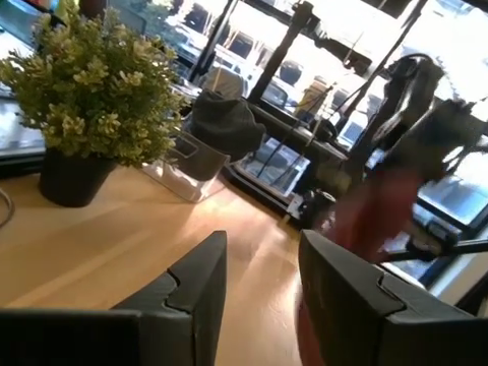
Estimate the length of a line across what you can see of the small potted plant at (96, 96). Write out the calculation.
Actual span ≈ 15.2 cm
Endpoints: (27, 126), (170, 66)
Apparent span = √((170 - 27)² + (126 - 66)²) = 155 px
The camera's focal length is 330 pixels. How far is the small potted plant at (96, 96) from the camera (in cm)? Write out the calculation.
Depth = focal length × actual span / apparent span = 330 × 15.2 / 155 = 32.4 cm
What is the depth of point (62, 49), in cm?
29.8
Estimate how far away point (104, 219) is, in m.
0.41
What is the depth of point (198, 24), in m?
3.21
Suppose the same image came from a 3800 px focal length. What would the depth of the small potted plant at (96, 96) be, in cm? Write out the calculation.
Depth = focal length × actual span / apparent span = 3800 × 15.2 / 155 = 372.6 cm
